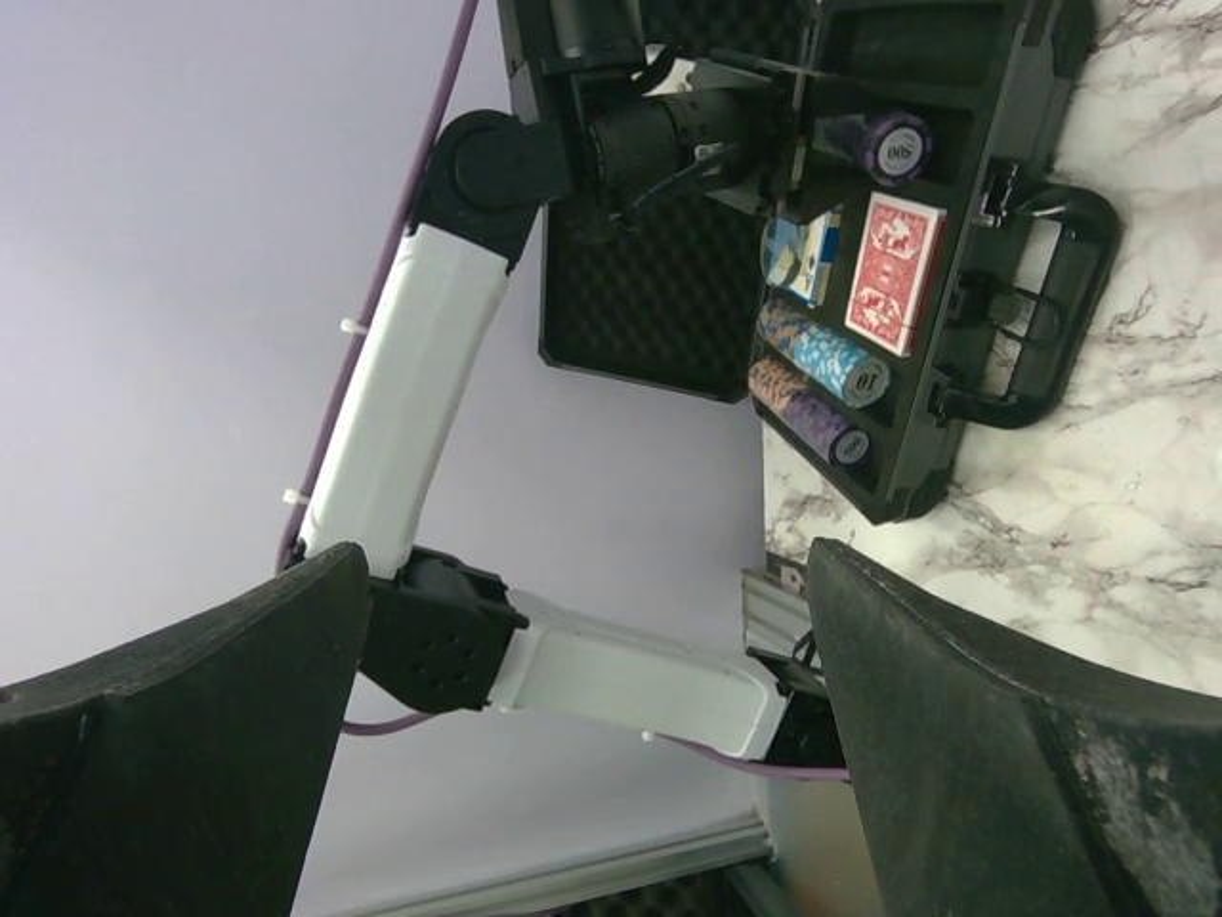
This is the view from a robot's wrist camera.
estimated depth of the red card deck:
459 mm
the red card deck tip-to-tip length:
88 mm
